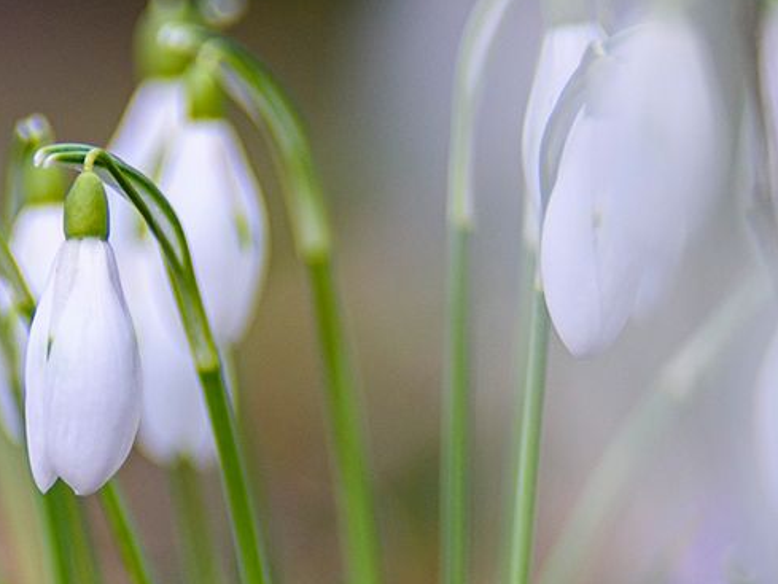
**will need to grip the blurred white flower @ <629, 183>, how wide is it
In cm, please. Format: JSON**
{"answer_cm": 1.2}

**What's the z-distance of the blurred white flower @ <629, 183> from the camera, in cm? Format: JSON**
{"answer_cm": 15.6}

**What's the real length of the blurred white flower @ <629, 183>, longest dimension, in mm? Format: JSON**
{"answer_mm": 27}

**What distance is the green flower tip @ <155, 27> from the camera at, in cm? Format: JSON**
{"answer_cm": 19.4}

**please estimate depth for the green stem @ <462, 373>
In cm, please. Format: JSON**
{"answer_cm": 18.6}

